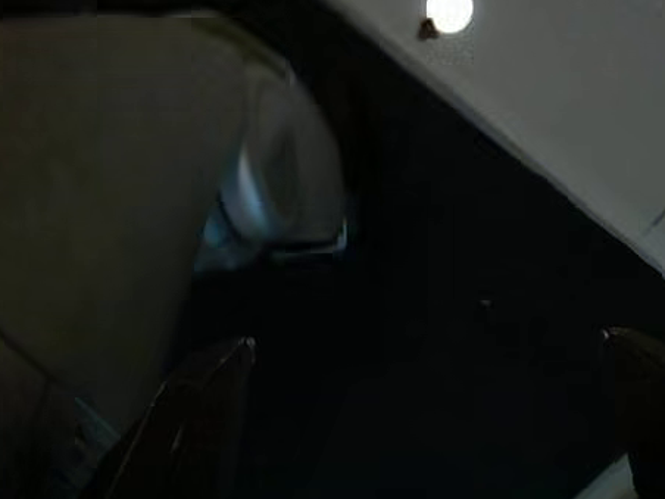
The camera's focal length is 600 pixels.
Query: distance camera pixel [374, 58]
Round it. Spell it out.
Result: Sixty-two centimetres
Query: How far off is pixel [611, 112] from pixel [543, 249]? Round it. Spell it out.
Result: Sixteen centimetres
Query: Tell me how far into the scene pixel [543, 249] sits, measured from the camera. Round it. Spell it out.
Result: Sixty-five centimetres
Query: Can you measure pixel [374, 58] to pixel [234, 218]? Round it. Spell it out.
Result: Forty centimetres
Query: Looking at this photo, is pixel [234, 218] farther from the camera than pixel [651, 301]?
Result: No
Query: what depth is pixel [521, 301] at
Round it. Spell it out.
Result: Sixty-six centimetres
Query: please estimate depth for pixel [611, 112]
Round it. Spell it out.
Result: Sixty centimetres
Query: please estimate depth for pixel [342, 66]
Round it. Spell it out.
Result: Sixty-three centimetres
